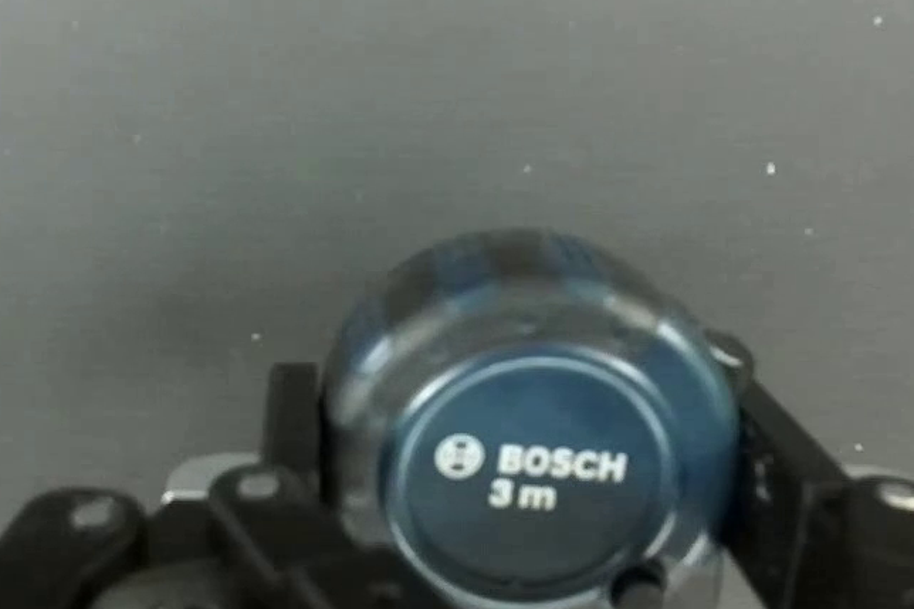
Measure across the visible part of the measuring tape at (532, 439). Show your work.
Physical span ≈ 6.2 cm
Edge pixels: (357, 307), (712, 552)
Span in the image = sqrt((712 - 357)^2 + (552 - 307)^2) = 431 px
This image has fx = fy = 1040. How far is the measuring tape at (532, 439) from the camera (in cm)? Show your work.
Depth = focal length * physical span / span in the image = 1040 * 6.2 / 431 = 15.0 cm
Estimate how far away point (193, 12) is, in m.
0.202
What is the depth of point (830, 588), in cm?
11.4
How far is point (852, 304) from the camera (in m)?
0.227
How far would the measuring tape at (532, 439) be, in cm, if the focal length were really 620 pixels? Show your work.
Depth = focal length * physical span / span in the image = 620 * 6.2 / 431 = 8.9 cm
